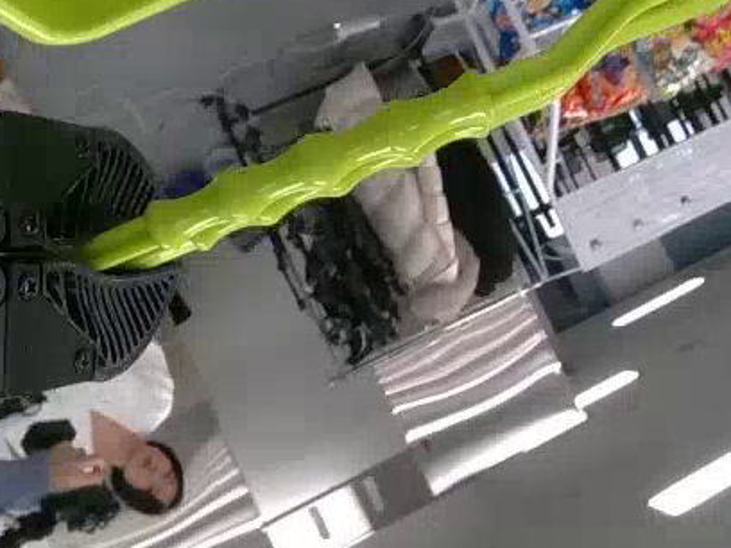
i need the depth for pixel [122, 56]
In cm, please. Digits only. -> 279.2
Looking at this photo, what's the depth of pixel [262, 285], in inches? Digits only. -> 202.0
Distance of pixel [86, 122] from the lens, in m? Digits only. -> 3.185
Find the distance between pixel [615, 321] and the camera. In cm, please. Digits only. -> 810.8
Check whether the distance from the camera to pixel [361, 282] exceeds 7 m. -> Nope
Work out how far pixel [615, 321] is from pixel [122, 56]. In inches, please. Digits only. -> 264.8
